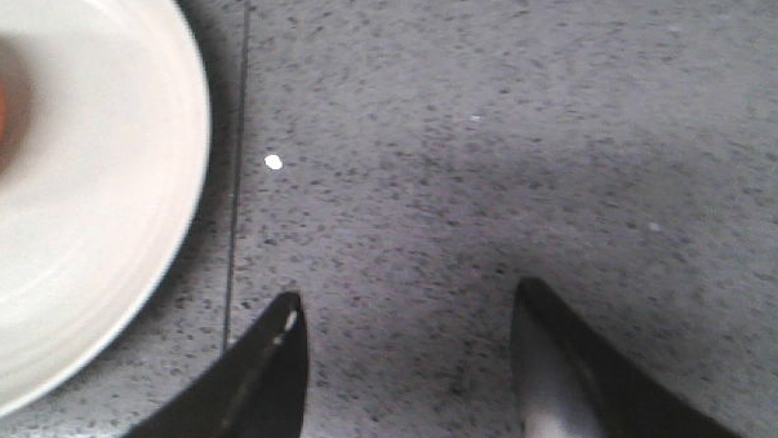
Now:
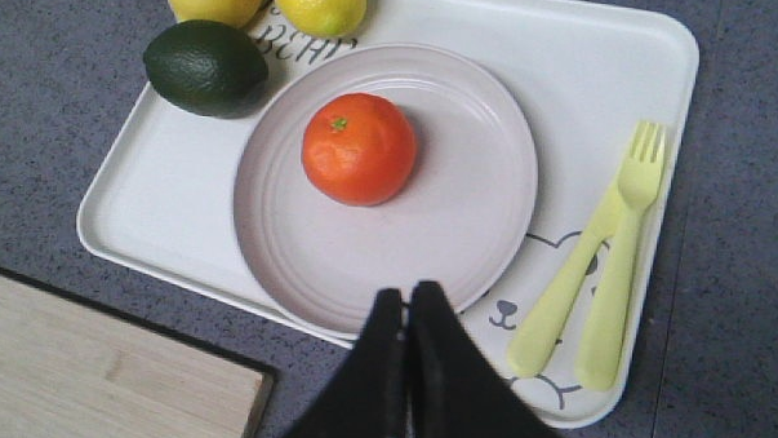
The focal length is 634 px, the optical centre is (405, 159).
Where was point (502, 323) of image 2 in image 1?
out of view
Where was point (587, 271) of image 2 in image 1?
out of view
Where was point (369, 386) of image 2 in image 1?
on the gripper
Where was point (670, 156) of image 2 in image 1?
out of view
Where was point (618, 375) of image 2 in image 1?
out of view
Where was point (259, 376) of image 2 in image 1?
out of view
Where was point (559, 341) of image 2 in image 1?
out of view
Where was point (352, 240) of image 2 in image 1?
out of view
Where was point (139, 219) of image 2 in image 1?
out of view
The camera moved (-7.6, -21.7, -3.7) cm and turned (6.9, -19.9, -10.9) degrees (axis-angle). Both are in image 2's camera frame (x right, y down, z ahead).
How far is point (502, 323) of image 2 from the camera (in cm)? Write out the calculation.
Same point in image 1: out of view, so can't triangulate
Depth by eye ≈ 36.8 cm
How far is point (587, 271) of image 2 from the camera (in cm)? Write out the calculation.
Same point in image 1: out of view, so can't triangulate
Depth by eye ≈ 36.8 cm
